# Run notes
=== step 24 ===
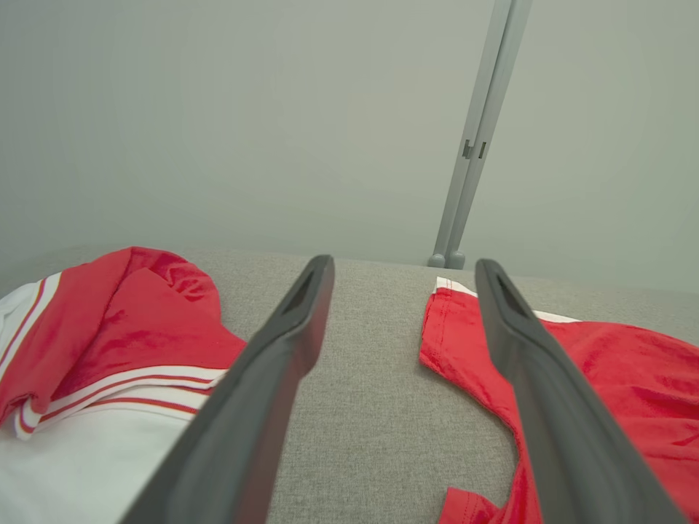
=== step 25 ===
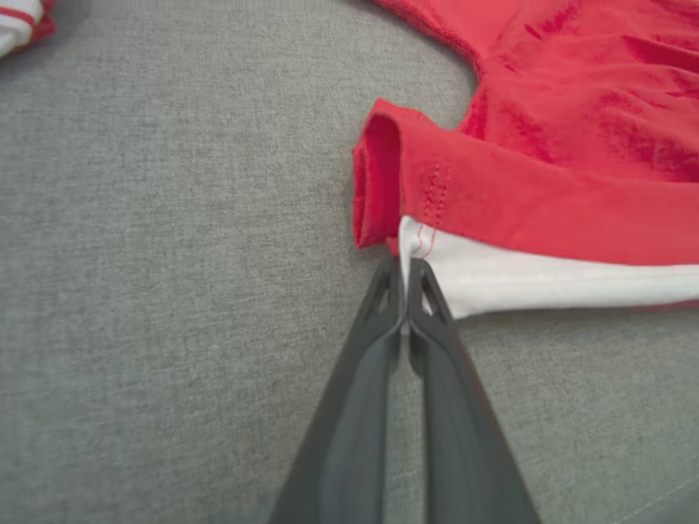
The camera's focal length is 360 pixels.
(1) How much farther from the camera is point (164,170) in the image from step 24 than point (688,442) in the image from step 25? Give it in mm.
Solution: 510 millimeters.
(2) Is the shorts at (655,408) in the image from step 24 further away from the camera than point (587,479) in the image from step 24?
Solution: Yes.
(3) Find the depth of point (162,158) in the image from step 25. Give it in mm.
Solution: 126 millimeters.
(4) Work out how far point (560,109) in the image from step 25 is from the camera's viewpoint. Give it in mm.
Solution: 153 millimeters.
